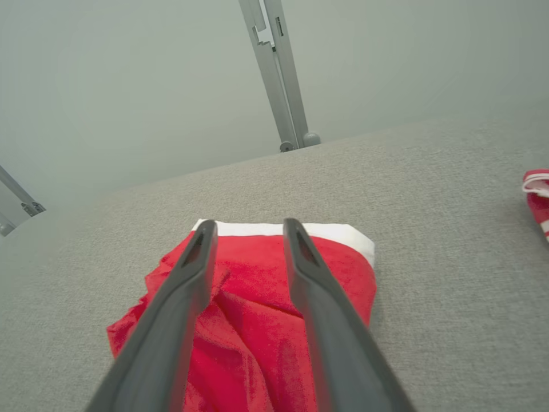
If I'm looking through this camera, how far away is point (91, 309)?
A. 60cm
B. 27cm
B
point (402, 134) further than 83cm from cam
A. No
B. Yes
A
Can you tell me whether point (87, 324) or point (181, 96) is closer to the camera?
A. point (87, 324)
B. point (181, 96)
A
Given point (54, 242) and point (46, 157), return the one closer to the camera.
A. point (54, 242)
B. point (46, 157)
A
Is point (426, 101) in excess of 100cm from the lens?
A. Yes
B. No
B
